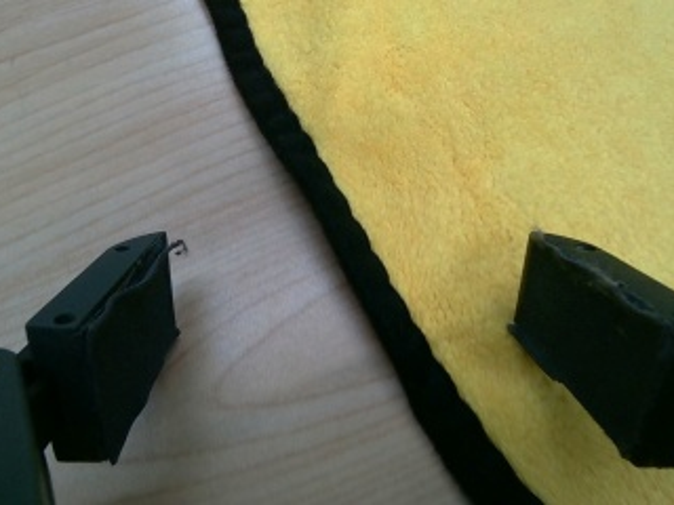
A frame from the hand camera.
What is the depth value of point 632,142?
133mm.

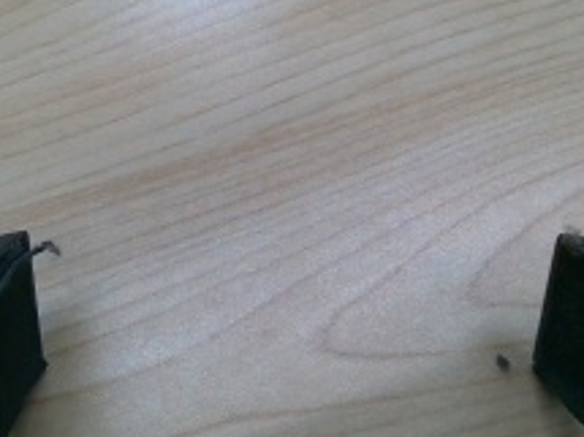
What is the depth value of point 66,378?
94mm.

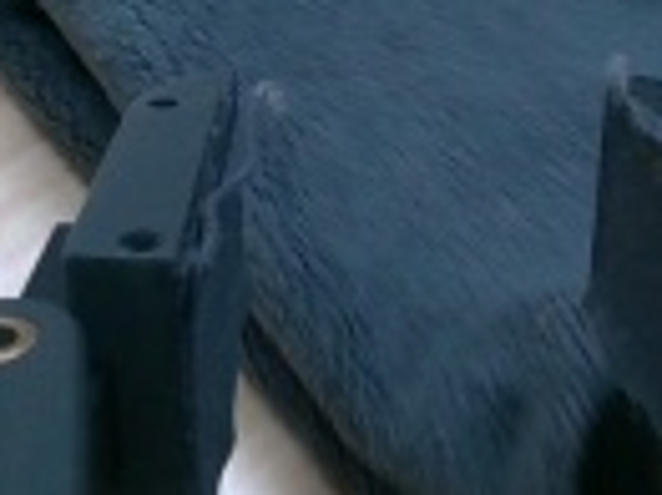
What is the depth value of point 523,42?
189mm.

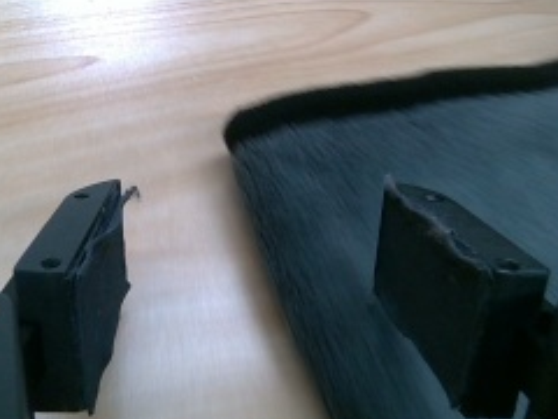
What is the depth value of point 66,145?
128mm.

